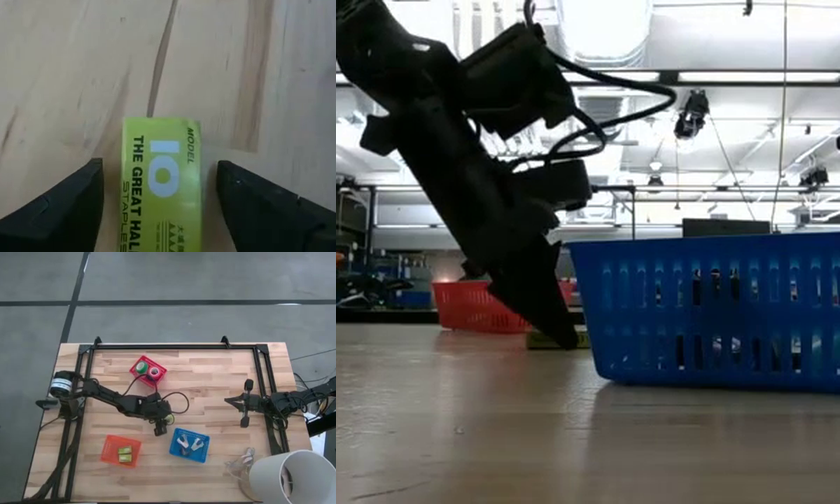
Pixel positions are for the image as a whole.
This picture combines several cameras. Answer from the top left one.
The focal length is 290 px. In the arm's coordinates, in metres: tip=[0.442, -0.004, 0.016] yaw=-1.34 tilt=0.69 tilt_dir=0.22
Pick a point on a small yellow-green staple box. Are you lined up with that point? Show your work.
Small yellow-green staple box: at (160, 195)
Going straight down, the gripper lands at: (161, 172)
Offset right in the image ≈ -0.002 m
Offset up in the image ≈ -0.010 m
Image right, in the arm's axes = (cos(yaw), sin(yaw)) = (cos(-1.34), sin(-1.34)) = (0.229, -0.973)
Image up, in the arm's axes = (-sin(yaw), cos(yaw)) = (0.973, 0.229)
Move = offset right * image right + offset up * image up = -0.002 * (0.229, -0.973) + (-0.010) * (0.973, 0.229) = (-0.010, 0.000) m
New position = tip + move = (0.442, -0.004) + (-0.010, 0.000) = (0.432, -0.004) m
Distance to move = sqrt((-0.010)^2 + 0.000^2) = 0.010 m
Lined up (within 0.02 m)? 0.010 < 0.02, so yes
